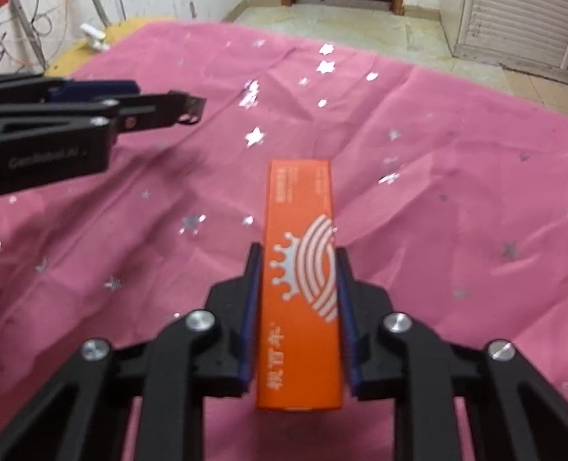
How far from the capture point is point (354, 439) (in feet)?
0.364

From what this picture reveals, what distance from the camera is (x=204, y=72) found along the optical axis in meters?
0.262

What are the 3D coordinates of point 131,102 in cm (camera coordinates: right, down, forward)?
(-7.5, -6.0, 14.7)

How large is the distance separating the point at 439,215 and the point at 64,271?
20.1 cm

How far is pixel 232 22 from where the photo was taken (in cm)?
204.2

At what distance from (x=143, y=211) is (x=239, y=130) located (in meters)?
0.080

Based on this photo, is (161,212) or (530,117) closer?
(161,212)

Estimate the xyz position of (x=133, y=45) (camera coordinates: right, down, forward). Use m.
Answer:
(-0.169, -0.196, 0.313)

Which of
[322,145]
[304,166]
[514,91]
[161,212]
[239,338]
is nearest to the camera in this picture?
[239,338]

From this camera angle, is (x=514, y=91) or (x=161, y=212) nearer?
(x=161, y=212)

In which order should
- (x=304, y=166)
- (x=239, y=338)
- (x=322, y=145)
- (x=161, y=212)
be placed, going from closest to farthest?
(x=239, y=338) < (x=304, y=166) < (x=161, y=212) < (x=322, y=145)

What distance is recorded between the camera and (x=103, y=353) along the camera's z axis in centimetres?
6.8

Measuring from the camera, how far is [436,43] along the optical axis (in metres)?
1.706

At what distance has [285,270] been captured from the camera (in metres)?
0.103

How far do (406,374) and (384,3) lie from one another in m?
2.622

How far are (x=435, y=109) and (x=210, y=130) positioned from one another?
0.513ft

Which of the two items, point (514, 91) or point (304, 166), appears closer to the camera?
point (304, 166)

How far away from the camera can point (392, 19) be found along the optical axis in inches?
75.42

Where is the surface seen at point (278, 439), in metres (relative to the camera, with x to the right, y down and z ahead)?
(-0.003, 0.080, 0.113)

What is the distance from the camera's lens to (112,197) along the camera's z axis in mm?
189

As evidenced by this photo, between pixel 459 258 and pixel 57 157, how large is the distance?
17.2 cm

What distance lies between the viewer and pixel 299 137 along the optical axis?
206mm

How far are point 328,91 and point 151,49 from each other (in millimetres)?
202
